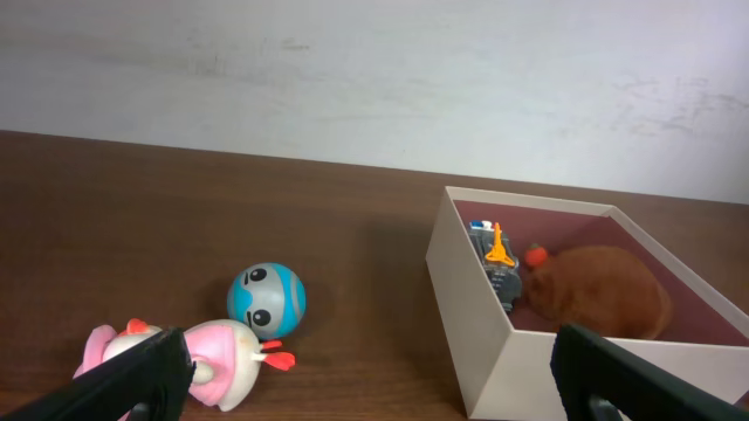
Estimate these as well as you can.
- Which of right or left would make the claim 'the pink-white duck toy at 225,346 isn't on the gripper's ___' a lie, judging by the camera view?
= left
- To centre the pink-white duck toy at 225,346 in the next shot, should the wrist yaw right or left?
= left
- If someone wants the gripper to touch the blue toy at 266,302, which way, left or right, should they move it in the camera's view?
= left
